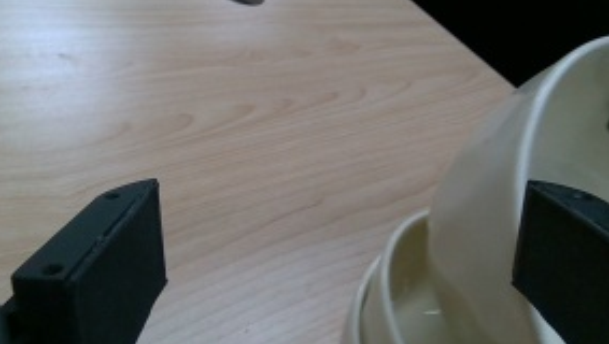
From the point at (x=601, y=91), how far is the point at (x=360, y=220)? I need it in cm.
Around 17.1 centimetres.
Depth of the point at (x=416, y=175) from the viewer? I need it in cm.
I'd say 35.7 centimetres.
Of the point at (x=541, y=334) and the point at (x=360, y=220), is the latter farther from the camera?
Yep.
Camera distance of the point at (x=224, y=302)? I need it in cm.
23.1 centimetres from the camera.
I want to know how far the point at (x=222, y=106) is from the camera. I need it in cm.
Close to 33.6 centimetres.
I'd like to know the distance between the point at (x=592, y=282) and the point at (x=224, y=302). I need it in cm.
Just about 18.5 centimetres.
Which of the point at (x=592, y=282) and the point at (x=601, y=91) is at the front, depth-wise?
The point at (x=592, y=282).
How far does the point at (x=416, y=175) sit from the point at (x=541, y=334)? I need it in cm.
Around 27.0 centimetres.
